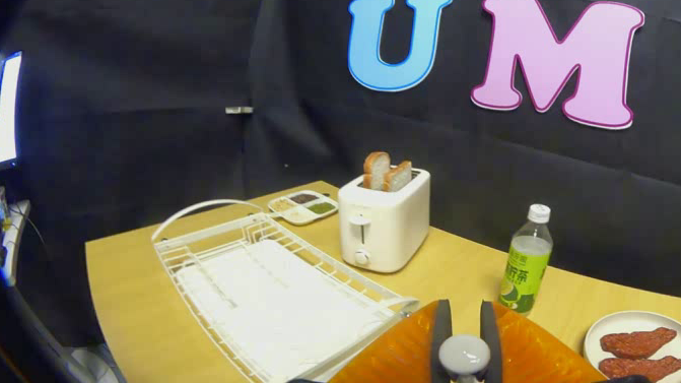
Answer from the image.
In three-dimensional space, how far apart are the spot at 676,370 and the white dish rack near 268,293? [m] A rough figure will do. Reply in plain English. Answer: roughly 0.63 m
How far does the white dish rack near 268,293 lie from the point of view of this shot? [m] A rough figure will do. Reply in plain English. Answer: I'd estimate 0.53 m.
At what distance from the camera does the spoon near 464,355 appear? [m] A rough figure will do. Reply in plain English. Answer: Roughly 0.09 m.
